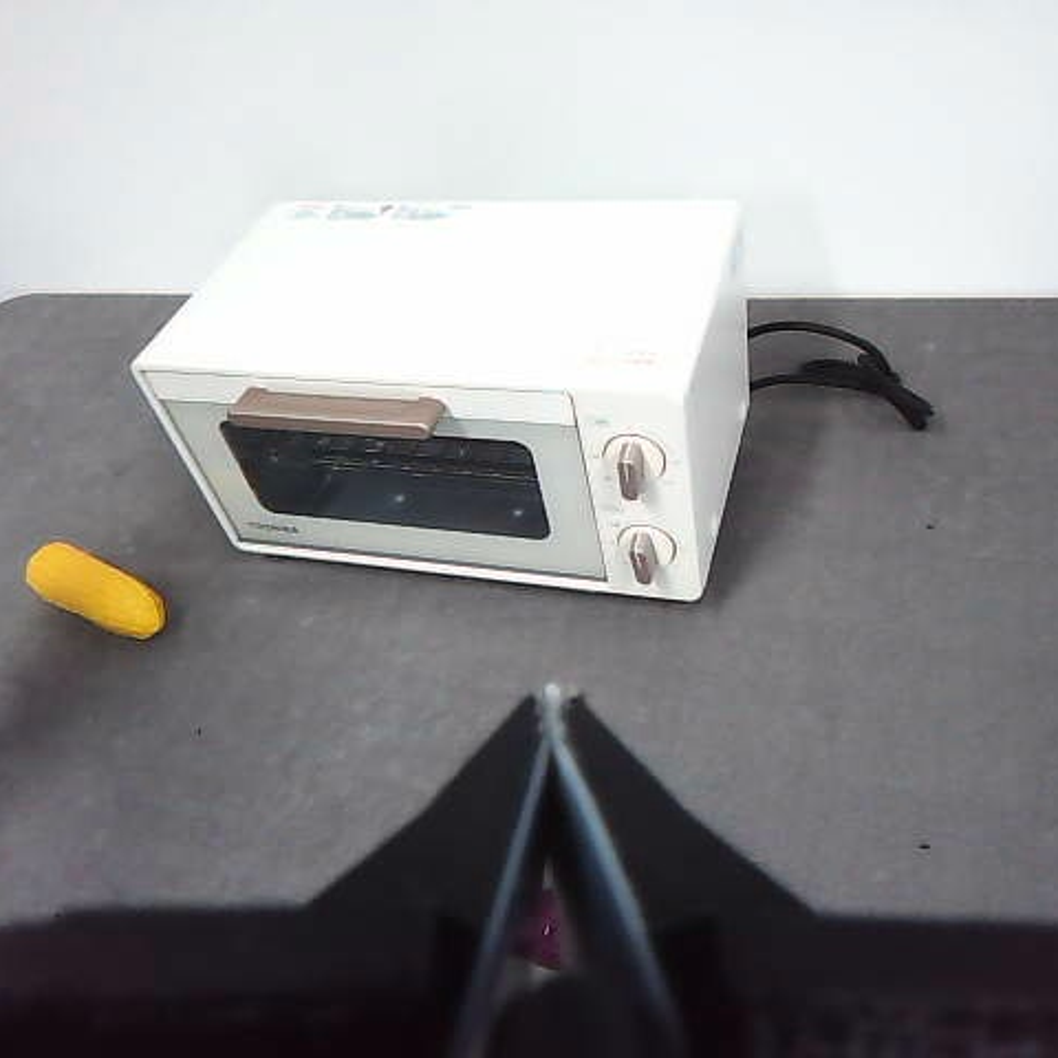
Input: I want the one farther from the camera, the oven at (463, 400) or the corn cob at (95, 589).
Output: the corn cob
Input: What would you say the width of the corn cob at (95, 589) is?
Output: 4.4 cm
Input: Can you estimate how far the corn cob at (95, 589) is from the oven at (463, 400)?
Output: 34.4 cm
